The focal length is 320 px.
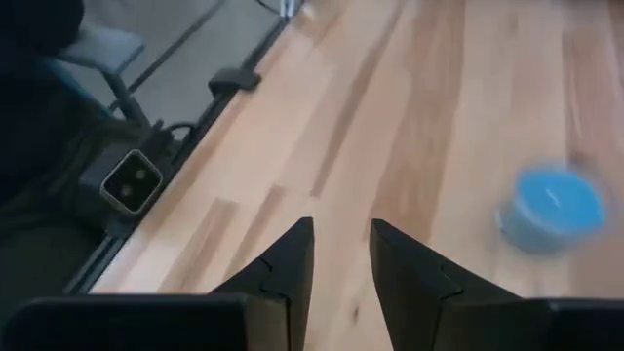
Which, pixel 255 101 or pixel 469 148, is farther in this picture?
pixel 255 101

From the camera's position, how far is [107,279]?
0.242 metres

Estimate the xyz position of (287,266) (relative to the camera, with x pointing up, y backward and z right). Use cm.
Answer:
(-2.0, -7.0, -0.6)

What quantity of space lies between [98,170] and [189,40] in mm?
2099

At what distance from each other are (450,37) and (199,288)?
1.186 feet

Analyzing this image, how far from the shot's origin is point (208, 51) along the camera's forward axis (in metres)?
1.920

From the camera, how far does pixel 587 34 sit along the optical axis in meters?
0.325

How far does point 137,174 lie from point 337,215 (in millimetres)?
165

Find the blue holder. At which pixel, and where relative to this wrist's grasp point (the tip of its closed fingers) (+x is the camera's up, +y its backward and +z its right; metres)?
(546, 207), offset (0.001, -0.080, 0.129)

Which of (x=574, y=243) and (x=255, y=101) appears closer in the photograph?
(x=574, y=243)

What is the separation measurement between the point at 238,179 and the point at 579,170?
27.1 cm

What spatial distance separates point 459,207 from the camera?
0.770ft

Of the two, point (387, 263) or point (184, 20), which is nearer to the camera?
point (387, 263)

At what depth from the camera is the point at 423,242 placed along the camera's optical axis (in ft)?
0.732

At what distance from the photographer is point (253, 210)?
260 millimetres

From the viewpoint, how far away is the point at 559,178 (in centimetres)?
19.7

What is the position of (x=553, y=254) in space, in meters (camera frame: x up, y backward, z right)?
(-0.050, -0.204, 0.155)

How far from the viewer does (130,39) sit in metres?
0.612
